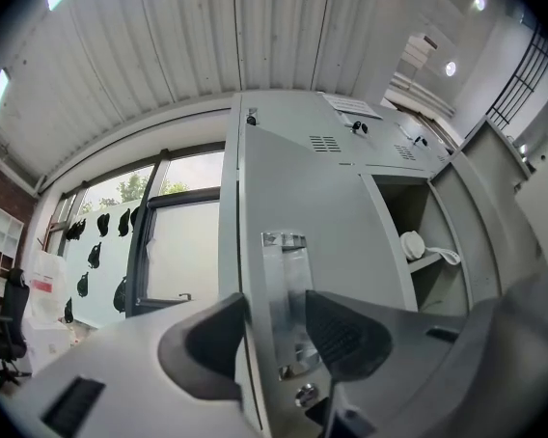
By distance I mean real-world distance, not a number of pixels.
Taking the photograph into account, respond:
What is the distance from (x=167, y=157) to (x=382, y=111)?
188.2cm

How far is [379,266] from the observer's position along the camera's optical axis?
5.96 inches

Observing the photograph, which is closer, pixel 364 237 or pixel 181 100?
pixel 364 237

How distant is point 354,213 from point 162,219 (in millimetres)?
1348

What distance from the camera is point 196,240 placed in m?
0.977

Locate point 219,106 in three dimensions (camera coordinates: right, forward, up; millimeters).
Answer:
(-524, 1162, 1084)

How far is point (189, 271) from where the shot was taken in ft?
2.871

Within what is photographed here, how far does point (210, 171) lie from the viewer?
1292 millimetres

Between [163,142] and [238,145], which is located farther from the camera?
[163,142]

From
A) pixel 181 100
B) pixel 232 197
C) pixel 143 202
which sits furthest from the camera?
pixel 181 100

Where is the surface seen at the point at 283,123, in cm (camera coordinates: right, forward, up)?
(2.4, 35.8, 26.0)

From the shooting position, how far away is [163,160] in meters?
1.281

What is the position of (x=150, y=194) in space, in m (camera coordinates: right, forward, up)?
(-1.091, 1.057, 0.224)

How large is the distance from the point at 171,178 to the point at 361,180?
5.231 feet

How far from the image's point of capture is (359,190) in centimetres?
26.1

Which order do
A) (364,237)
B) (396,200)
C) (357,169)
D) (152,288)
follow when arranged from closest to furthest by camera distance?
(364,237) < (357,169) < (396,200) < (152,288)

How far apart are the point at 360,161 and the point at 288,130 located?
19.3cm

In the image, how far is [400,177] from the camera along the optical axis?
301 mm

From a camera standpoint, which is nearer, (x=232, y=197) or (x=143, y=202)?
(x=232, y=197)

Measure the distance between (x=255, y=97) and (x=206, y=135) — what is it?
1.153m

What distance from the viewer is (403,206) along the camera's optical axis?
16.74 inches

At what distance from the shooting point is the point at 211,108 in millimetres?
1162

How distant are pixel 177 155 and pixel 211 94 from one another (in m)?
0.754
